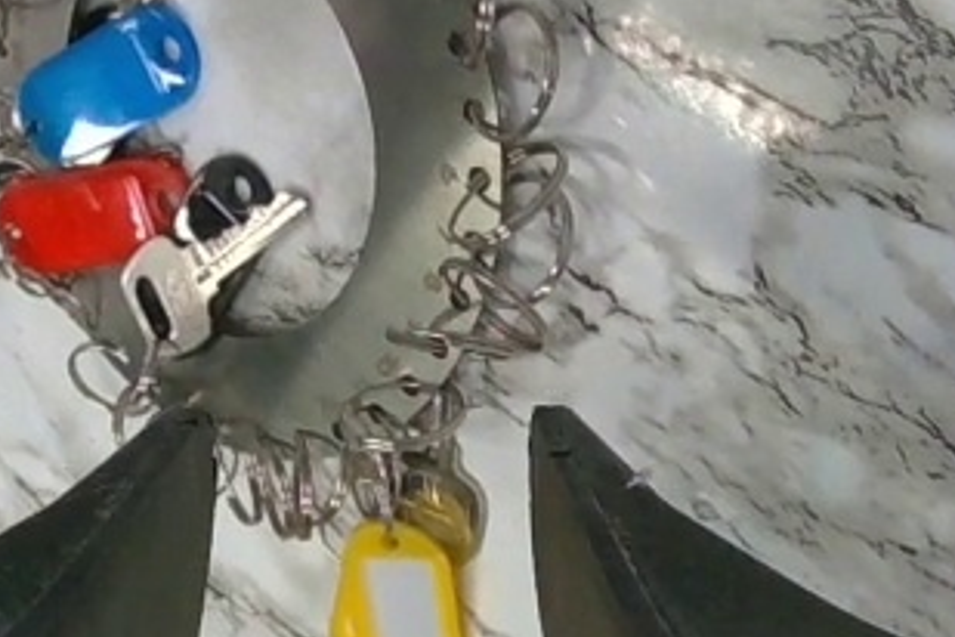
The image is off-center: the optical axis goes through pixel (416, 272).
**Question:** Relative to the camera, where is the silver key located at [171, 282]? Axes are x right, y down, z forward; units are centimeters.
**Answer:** [-5.1, 0.2, 25.6]

